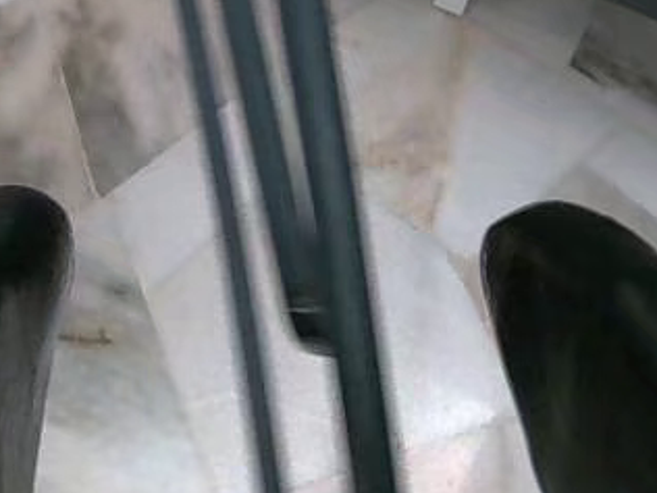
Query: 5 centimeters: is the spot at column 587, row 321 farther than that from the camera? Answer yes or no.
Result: yes
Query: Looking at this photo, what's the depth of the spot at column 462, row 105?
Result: 98 centimeters
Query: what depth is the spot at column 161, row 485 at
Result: 79 centimeters
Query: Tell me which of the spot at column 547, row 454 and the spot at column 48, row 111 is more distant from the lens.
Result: the spot at column 48, row 111
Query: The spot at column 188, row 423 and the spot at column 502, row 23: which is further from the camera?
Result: the spot at column 502, row 23
